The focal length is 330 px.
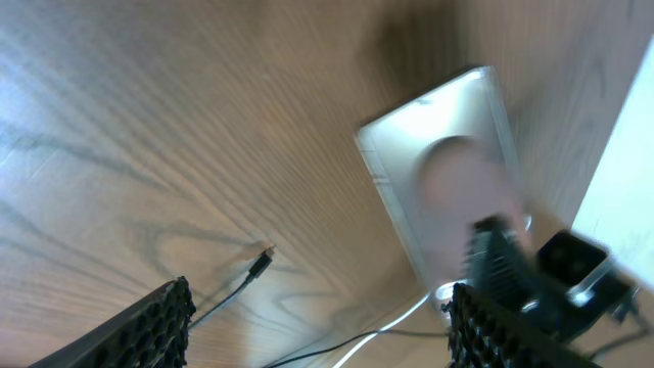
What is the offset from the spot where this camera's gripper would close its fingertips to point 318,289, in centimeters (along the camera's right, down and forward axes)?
(-1.4, 10.2, 33.1)

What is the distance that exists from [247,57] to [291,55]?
0.03m

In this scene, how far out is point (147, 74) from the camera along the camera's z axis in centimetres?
17.4

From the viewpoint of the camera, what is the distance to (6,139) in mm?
162

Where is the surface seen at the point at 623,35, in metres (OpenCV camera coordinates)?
(0.350, -0.177, 0.392)

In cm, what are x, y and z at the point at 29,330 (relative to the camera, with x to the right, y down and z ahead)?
(-22.3, 10.8, 24.4)

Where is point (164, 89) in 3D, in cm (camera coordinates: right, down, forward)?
(-9.2, -5.2, 18.2)

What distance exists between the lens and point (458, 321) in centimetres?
9.1

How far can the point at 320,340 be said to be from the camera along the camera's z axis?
1.796 ft

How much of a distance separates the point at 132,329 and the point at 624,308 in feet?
1.01

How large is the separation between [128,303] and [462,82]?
0.987 feet

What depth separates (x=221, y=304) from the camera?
0.34 meters

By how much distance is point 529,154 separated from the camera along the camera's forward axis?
1.576 feet

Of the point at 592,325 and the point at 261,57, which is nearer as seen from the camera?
the point at 261,57

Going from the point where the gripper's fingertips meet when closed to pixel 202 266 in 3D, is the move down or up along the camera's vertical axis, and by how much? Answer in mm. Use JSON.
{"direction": "down", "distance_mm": 38}

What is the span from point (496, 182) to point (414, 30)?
4.95 inches

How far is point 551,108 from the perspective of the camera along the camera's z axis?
42.0 cm

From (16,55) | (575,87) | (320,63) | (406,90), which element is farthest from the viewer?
(575,87)

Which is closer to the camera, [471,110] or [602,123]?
[471,110]

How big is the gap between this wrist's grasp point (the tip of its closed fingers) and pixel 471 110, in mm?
127

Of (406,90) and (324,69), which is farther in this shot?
(406,90)

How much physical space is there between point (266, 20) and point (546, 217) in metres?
0.79

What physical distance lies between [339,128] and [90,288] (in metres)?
0.23

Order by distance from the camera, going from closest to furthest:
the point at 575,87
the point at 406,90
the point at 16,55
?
the point at 16,55, the point at 406,90, the point at 575,87

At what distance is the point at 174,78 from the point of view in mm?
181

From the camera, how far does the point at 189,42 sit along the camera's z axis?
0.568ft

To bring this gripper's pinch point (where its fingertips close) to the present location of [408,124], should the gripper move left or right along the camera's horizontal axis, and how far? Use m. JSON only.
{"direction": "right", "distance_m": 0.041}
